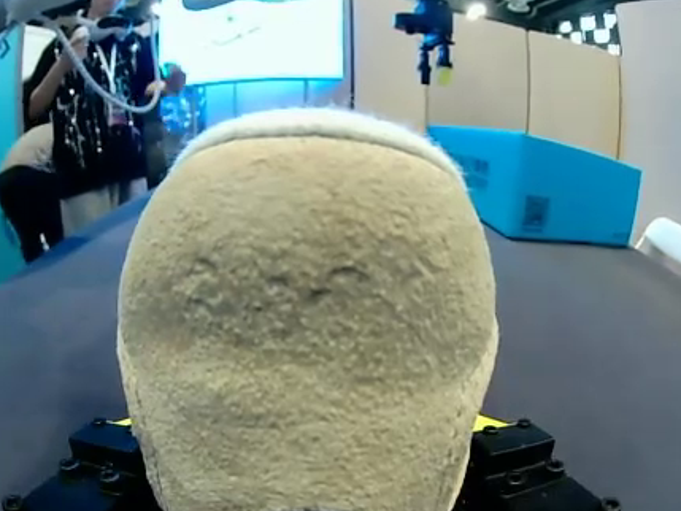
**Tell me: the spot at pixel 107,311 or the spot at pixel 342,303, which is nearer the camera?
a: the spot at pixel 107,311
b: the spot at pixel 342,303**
b

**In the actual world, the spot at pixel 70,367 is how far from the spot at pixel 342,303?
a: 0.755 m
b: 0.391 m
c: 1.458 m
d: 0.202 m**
d

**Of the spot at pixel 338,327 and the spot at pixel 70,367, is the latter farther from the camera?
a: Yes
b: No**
a

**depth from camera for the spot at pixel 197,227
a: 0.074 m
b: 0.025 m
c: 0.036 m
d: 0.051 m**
d

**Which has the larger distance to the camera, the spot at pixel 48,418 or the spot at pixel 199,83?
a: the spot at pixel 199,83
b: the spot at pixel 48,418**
a

